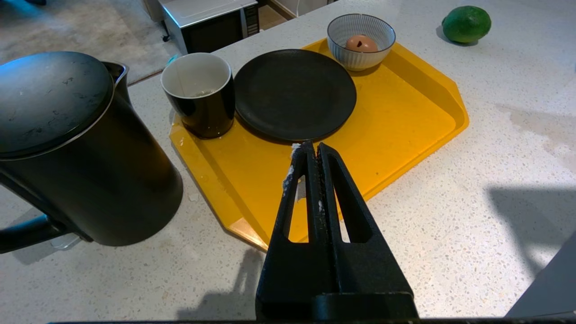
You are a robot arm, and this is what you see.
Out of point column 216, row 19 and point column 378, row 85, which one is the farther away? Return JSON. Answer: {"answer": "point column 216, row 19"}
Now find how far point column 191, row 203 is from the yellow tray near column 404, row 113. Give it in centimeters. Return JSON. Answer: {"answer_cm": 36.1}
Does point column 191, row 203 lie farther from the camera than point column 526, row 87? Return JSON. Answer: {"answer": false}
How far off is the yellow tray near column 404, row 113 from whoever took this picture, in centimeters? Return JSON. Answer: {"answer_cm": 48.3}
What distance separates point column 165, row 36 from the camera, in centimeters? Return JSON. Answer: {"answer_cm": 193.8}
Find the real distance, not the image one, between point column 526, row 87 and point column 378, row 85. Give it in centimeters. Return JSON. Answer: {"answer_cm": 26.9}
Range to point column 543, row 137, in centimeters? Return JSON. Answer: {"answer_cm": 46.4}
